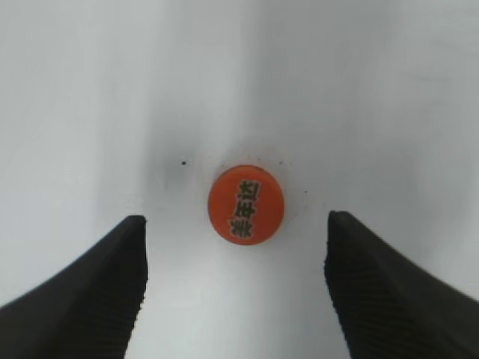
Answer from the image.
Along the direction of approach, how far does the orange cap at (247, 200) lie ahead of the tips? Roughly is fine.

0.01 metres

